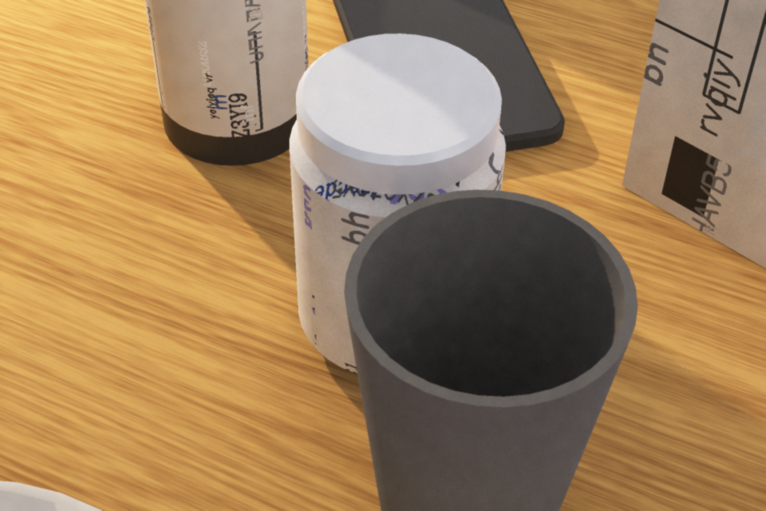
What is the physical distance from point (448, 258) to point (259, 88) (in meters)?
0.156

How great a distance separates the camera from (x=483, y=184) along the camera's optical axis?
372 mm

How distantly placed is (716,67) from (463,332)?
139mm

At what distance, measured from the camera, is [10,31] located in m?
0.558

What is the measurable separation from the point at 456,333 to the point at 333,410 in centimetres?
6.8

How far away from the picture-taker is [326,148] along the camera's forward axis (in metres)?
0.358

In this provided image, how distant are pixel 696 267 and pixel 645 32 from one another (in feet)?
0.474

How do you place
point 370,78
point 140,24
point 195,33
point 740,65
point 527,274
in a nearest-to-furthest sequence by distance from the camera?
point 527,274
point 370,78
point 740,65
point 195,33
point 140,24

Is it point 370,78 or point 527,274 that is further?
point 370,78

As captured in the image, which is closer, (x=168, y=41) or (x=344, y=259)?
(x=344, y=259)

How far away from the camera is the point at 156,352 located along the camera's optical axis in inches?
16.98

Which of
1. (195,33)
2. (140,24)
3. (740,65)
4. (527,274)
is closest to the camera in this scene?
(527,274)

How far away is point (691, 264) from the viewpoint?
463mm

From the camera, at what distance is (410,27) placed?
54.9cm

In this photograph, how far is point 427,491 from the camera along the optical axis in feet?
1.072

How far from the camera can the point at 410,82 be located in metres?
0.374

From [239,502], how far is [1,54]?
256 millimetres

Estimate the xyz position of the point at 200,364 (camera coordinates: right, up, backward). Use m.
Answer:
(-0.062, -0.037, -0.428)

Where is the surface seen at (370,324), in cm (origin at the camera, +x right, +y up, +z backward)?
(-0.3, -1.8, -33.4)

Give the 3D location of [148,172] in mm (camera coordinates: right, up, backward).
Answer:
(-92, 33, -495)

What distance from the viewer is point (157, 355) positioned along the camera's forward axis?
430 mm

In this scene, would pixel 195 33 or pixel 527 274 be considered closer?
pixel 527 274

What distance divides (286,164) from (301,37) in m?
0.052
